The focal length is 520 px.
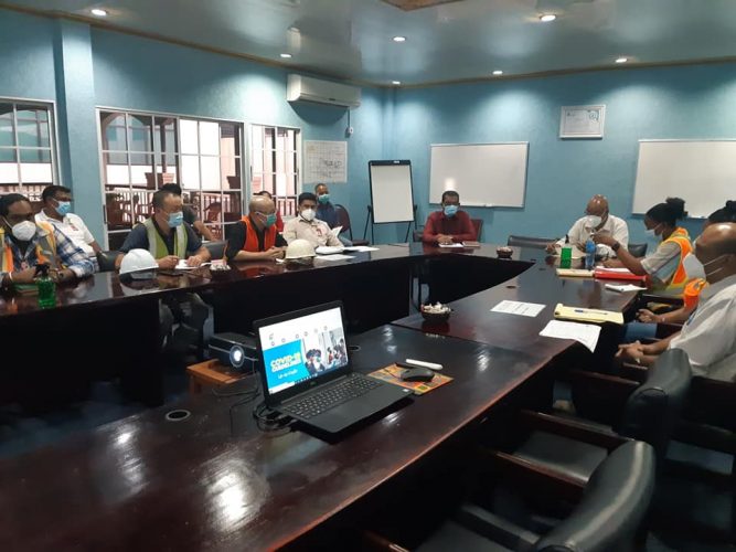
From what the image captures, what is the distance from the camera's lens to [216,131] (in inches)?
223

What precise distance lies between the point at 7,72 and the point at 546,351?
4.46 metres

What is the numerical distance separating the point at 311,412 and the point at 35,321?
1610 millimetres

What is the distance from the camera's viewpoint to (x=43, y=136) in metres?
4.39

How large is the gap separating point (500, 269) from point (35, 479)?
354 cm

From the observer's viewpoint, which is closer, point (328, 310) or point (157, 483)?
point (157, 483)

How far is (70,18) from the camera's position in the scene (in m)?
4.18

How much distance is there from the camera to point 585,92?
19.9ft

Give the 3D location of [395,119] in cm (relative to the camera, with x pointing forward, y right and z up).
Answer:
(750, 40, 225)

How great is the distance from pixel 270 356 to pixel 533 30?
4.20 m

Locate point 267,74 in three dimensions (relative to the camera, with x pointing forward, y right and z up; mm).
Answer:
(5895, -1136, 2279)

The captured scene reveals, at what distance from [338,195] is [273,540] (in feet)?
20.6

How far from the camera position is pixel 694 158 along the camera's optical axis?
5.59 m

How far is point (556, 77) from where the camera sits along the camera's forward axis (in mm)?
6211

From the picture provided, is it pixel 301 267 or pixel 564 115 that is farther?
pixel 564 115

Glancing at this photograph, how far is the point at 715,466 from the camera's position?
7.96ft

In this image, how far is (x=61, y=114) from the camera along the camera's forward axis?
434 centimetres

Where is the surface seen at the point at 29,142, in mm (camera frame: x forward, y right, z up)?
(4352, -2830, 1111)

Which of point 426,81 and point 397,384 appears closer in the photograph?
point 397,384

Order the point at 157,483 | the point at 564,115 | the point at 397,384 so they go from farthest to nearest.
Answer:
the point at 564,115 > the point at 397,384 > the point at 157,483

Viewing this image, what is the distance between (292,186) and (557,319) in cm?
472

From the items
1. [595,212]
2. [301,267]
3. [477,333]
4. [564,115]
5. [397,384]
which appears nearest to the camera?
[397,384]

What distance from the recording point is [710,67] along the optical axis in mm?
5398
